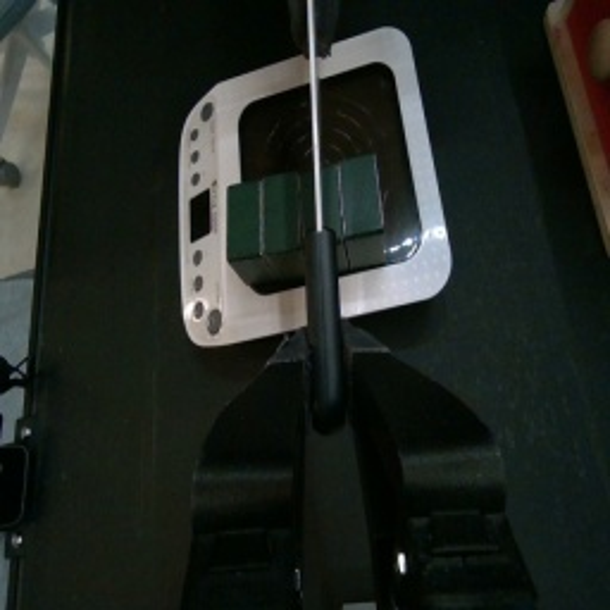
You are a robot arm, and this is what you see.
**Question:** I need to know if the surface at x=391, y=36 is closer than 25 inches to the camera. Return a boolean.
**Answer:** True

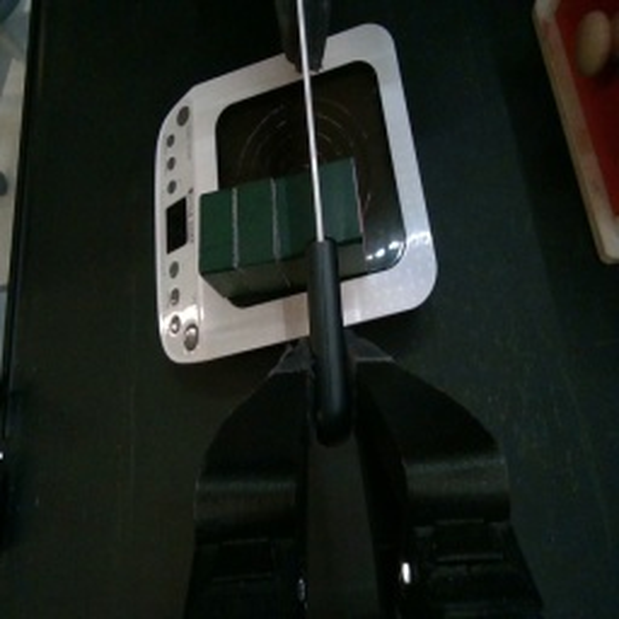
**Question:** I need to know if the dark green segmented sushi roll seen at x=281, y=226 is closer than 17 inches to the camera. Return a boolean.
**Answer:** True

